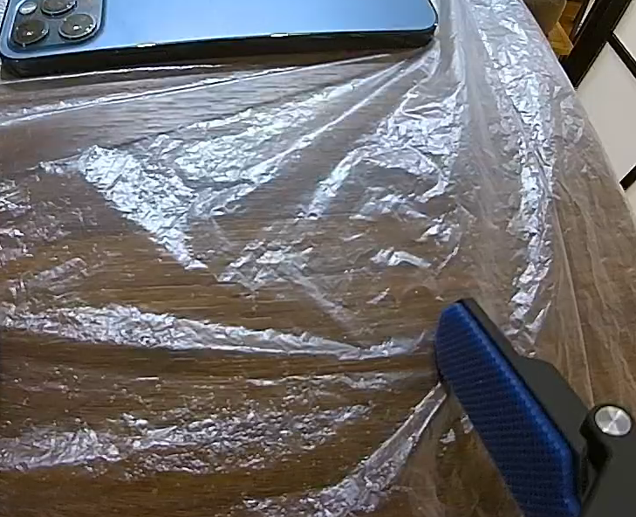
### Is the camera more than 19 cm away from the spot at pixel [400, 507]? Answer yes or no.
no

### Answer this for the image: the spot at pixel [371, 276] closer to the camera than the spot at pixel [232, 430]? Answer yes or no.
no

### What is the distance between the camera and the spot at pixel [8, 87]? (Unit: cm)
13.6 cm

